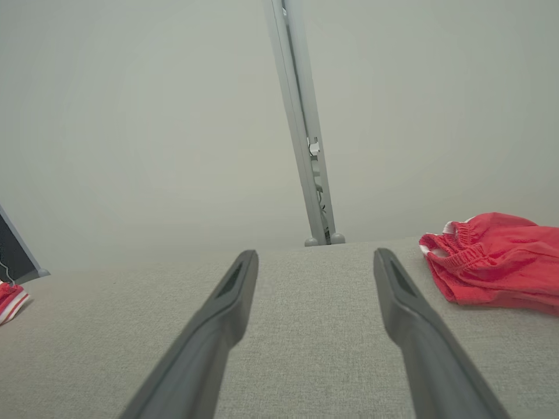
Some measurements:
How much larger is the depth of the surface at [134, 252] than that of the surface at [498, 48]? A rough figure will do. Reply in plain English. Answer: Relative to the surface at [498, 48], the surface at [134, 252] is further back by 408 mm.
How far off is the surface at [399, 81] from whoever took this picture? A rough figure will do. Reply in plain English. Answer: Relative to the camera, the surface at [399, 81] sits at a depth of 597 mm.
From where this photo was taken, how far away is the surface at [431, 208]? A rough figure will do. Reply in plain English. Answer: The camera is separated from the surface at [431, 208] by 696 mm.
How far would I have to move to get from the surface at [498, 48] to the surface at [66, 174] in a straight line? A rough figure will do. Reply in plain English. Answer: The real-world distance between the surface at [498, 48] and the surface at [66, 174] is approximately 1123 mm.
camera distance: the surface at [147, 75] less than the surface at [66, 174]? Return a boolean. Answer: True
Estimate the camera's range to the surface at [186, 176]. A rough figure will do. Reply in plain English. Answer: In camera coordinates, the surface at [186, 176] has a depth of 796 mm.
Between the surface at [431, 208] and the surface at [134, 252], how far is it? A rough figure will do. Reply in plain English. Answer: In the real scene, the surface at [134, 252] and the surface at [431, 208] are separated by 877 mm, point to point.
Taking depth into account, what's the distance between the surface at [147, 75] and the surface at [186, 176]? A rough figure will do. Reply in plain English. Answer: The distance separating the surface at [147, 75] and the surface at [186, 176] is roughly 255 mm.
